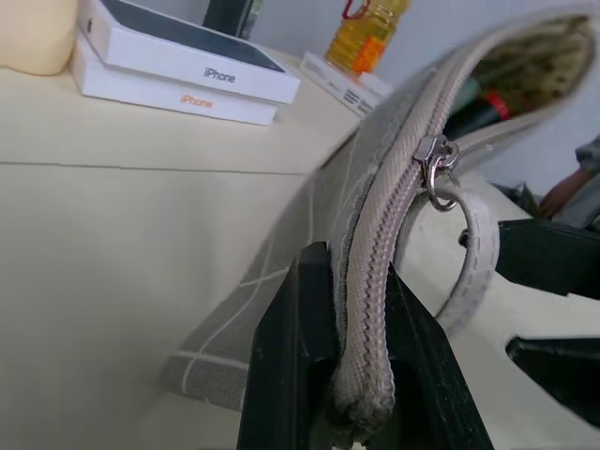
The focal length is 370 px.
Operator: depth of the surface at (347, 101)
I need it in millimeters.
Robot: ~597 millimeters
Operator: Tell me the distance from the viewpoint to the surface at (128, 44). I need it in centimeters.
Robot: ~26.2 centimeters
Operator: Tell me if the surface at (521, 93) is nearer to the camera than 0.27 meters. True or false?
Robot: True
